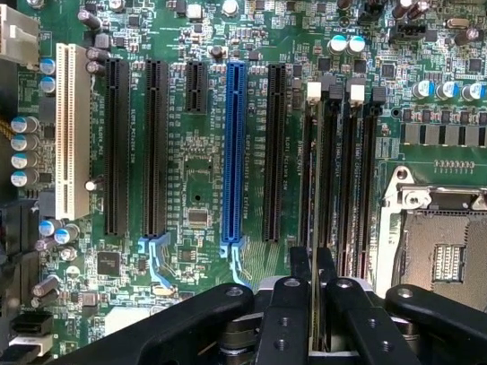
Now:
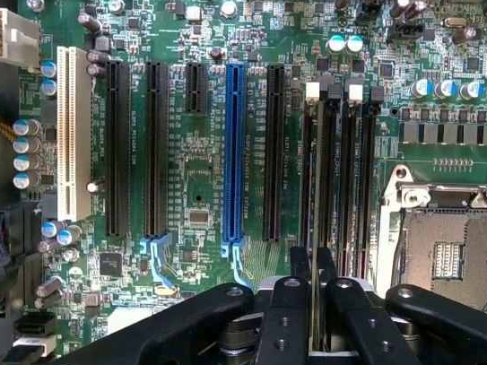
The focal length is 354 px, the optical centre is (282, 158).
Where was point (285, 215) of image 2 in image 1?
[285, 216]
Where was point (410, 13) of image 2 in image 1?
[412, 13]
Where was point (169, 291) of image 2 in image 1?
[167, 291]
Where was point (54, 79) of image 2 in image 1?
[53, 76]
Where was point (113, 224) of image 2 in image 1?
[111, 223]
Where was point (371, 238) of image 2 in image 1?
[371, 239]
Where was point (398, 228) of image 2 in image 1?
[399, 229]
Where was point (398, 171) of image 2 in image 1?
[399, 173]
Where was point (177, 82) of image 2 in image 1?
[177, 81]
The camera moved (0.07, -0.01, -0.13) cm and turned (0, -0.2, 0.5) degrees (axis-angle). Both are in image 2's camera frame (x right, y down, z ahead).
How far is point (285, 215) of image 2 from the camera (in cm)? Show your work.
In image 1: (285, 216)
Lens distortion: small
Without the rotation = (285, 216) rotated by (0, 0.2, -0.5) degrees = (287, 216)
Disparity in x = 287 - 285 = 2 px, too small to triangulate
Depth ~ 19.0 cm
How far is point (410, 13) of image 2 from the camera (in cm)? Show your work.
In image 1: (412, 13)
Lens distortion: small
Without the rotation = (412, 13) rotated by (0, 0.2, -0.5) degrees = (412, 12)
Disparity in x = 412 - 410 = 2 px, too small to triangulate
Depth ~ 17.9 cm
